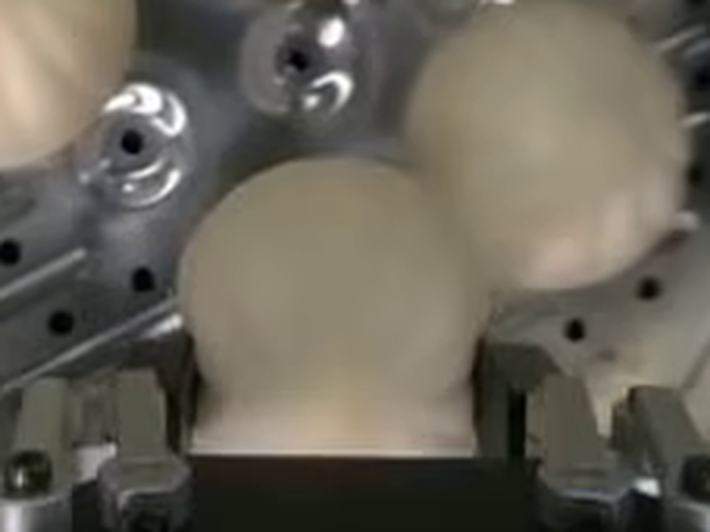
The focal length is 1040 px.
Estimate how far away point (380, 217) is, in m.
0.232
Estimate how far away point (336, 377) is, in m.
0.213
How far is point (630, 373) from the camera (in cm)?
29.1
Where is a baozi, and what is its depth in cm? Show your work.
Location: (545, 142)
Opposite edges: (472, 17), (640, 262)
Size in pixels = sqrt((640 - 472)^2 + (262 - 17)^2) = 297 px
Physical size: about 7.6 cm
Distance = focal length * physical size / size in pixels = 1040 * 7.6 / 297 = 26.6 cm
